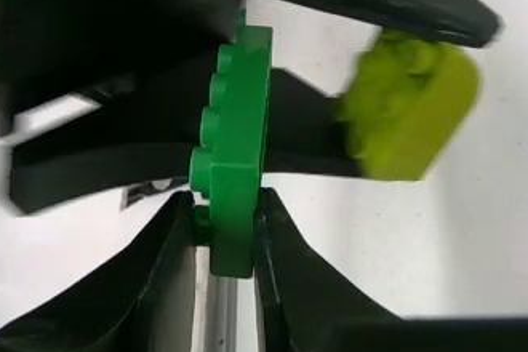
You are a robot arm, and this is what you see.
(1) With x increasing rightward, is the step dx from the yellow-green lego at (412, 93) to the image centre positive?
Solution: no
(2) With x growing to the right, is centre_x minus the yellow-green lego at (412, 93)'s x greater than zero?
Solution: no
